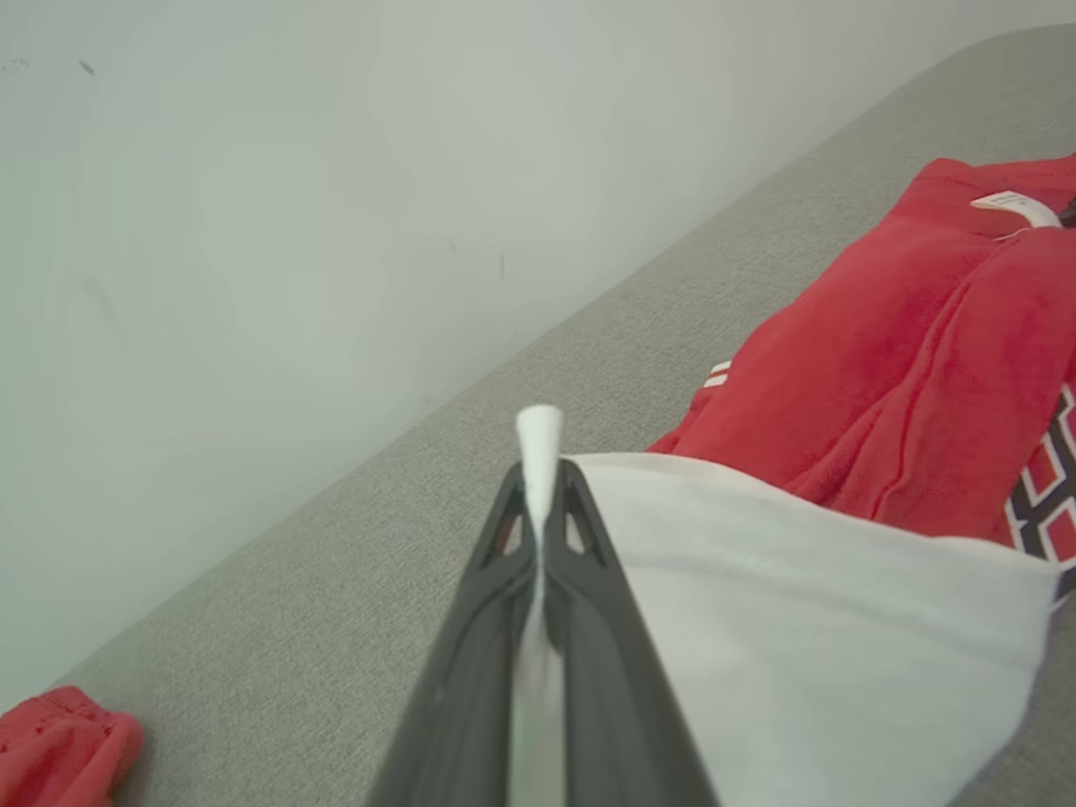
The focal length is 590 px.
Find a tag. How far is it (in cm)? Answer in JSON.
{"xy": [1009, 201], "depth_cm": 23.5}
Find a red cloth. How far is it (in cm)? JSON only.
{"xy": [988, 367], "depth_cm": 17.6}
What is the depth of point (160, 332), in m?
0.418
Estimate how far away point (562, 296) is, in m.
0.557
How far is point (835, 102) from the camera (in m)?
0.632
